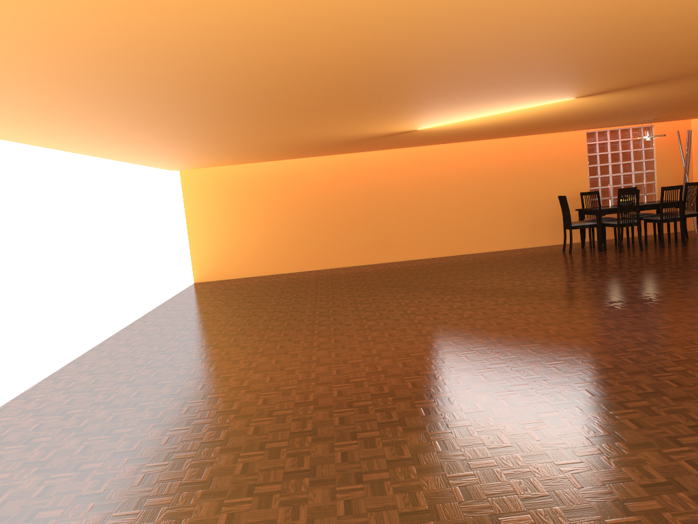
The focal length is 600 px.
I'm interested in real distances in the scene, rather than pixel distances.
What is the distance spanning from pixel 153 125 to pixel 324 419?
244cm

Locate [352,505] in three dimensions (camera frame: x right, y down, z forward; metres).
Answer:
(0.01, 0.86, 2.15)

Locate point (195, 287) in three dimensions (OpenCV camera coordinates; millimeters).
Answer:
(-2238, 374, 8839)

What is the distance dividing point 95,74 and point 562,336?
3.24 m

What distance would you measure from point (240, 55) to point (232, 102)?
3.63 feet

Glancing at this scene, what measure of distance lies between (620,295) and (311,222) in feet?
16.9

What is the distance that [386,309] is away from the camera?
5706 millimetres

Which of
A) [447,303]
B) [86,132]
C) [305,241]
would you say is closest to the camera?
[86,132]

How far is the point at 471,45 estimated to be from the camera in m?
2.77

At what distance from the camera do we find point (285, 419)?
10.1 feet

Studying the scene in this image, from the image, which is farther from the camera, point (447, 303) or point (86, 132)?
point (447, 303)

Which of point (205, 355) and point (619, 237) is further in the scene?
point (619, 237)

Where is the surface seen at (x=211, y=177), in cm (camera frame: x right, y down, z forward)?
(-210, -129, 926)

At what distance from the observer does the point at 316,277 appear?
8594 millimetres

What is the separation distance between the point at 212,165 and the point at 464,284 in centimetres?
401

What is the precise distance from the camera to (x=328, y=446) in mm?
2682

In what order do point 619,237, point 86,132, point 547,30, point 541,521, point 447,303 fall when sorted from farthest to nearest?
point 619,237 → point 447,303 → point 86,132 → point 547,30 → point 541,521

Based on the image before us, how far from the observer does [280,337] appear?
497cm

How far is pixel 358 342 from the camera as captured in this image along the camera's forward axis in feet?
14.9

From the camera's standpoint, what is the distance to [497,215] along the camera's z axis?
31.1 ft

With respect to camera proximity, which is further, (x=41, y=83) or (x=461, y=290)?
(x=461, y=290)

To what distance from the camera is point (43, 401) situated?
3826 mm

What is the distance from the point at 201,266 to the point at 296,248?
1509 mm
